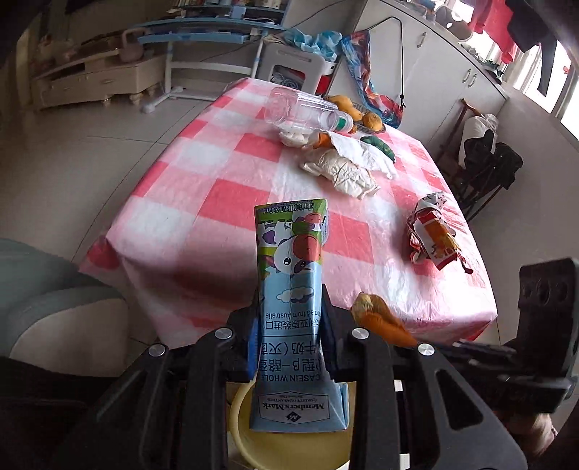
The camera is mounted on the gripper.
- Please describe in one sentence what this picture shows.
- A black gripper holds a printed plastic package above a yellow bowl, in front of a cloth-covered table strewn with litter and other items in a cluttered room.
- Roughly how far is point (186,225) from the torn red snack wrapper at (434,235) in the actual scene? Roughly is fine. Say it as you would aloud.
- Ten inches
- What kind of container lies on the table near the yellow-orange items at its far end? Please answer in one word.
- Bottle
- Find the distance between the pink checked cloth at (224,195) and the point at (380,320). Roughly is fine. Say it as you would aloud.
- Seven inches
- Next, the distance between point (425,97) and point (244,85). Roughly is fine. Say it as you would aloud.
- Forty-nine inches
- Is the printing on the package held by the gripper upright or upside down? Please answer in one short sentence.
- The printing is upside down.
- Is point (425,97) more in the foreground than the point at (380,320)? (yes/no)
- No
